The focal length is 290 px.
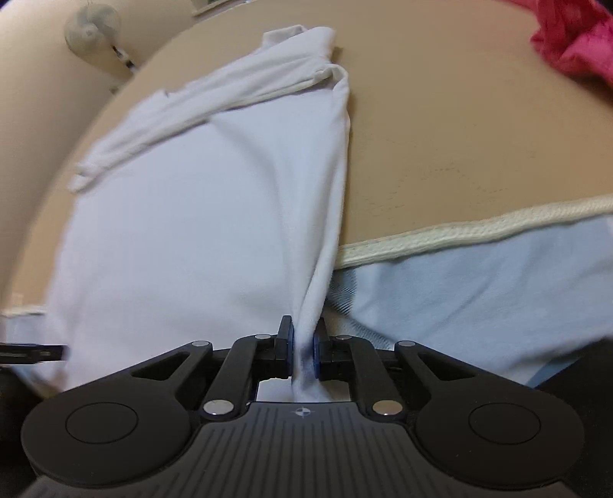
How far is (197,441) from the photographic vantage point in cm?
4.6

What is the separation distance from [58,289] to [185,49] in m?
0.853

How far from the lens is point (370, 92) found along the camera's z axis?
0.238 metres

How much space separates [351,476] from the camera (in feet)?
0.127

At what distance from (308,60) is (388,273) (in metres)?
0.241

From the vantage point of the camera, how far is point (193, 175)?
0.753 ft

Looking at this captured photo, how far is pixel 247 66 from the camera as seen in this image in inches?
11.09

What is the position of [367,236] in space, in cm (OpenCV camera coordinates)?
(3.8, -1.5, 16.4)

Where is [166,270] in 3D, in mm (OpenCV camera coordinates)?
(-97, 5, 189)

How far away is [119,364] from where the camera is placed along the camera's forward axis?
0.169 m

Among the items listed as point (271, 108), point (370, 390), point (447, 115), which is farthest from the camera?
point (271, 108)

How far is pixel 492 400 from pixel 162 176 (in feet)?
0.963

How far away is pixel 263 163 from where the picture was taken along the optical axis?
201 millimetres

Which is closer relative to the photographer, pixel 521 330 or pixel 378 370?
pixel 378 370

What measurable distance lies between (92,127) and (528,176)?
0.977 m

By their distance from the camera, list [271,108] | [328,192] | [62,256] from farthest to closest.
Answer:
[62,256] > [271,108] > [328,192]

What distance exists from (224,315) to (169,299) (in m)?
0.048

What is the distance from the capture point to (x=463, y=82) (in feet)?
0.704

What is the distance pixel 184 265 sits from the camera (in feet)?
0.609

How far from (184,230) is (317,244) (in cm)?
11.1

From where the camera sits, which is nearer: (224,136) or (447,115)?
(447,115)

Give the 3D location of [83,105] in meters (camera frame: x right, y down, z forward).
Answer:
(-1.459, -1.050, 1.271)

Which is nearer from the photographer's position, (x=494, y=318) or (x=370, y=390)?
(x=370, y=390)
